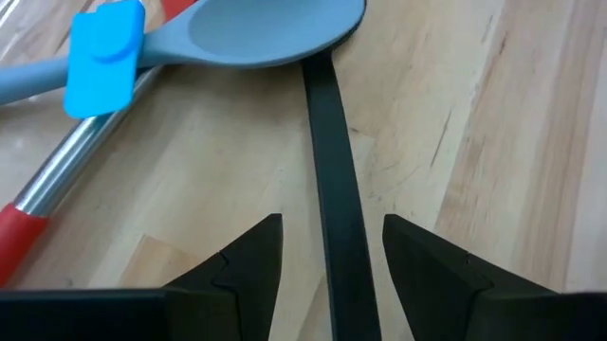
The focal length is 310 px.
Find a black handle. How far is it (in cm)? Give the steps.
Location: (331, 162)
Endpoints: (318, 199), (358, 195)
Size in pixels = √((358 − 318)² + (199 − 195)²) = 40 px
Real size ≈ 1.8 cm
Distance = focal length × real size ÷ size in pixels = 310 × 1.8 ÷ 40 = 13.9 cm
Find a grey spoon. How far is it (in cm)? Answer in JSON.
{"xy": [248, 32], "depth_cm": 14.6}
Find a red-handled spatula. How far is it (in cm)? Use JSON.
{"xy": [39, 213], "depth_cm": 13.1}
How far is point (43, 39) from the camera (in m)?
0.163
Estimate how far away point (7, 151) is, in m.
0.149
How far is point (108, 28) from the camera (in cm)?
13.0
